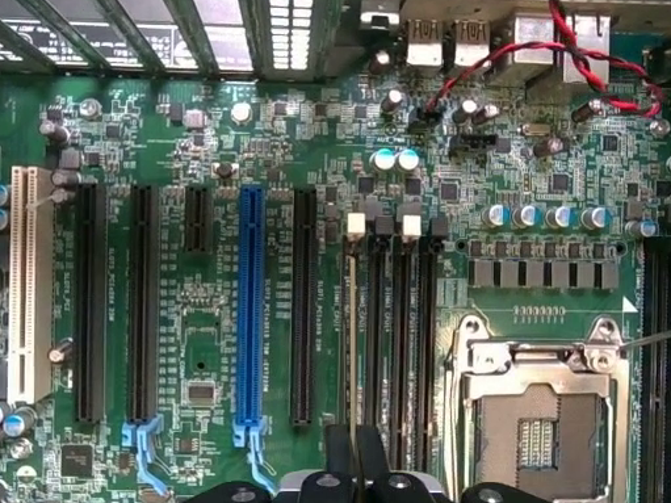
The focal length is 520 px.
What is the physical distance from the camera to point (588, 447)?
0.21m

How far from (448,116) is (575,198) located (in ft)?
0.20

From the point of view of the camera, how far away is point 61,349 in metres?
0.19

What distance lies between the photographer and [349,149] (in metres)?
0.21

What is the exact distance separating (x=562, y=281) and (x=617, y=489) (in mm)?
89

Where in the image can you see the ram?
[352, 332]

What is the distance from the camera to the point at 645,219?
215 mm

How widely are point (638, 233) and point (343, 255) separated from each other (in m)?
0.12

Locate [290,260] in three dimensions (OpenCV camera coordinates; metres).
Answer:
(-0.018, 0.004, 0.205)

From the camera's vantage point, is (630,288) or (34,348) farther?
(630,288)

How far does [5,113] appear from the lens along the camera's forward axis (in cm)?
19.3

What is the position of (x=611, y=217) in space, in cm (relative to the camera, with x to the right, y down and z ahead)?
(11.3, -1.4, 21.6)

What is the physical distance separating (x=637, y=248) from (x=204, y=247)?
17.6 cm

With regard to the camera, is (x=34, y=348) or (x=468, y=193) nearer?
(x=34, y=348)

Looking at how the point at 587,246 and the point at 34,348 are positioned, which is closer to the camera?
the point at 34,348

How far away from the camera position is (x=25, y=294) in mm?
183

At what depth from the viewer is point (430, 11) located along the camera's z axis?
0.18m

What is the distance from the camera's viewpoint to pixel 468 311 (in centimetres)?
21.1
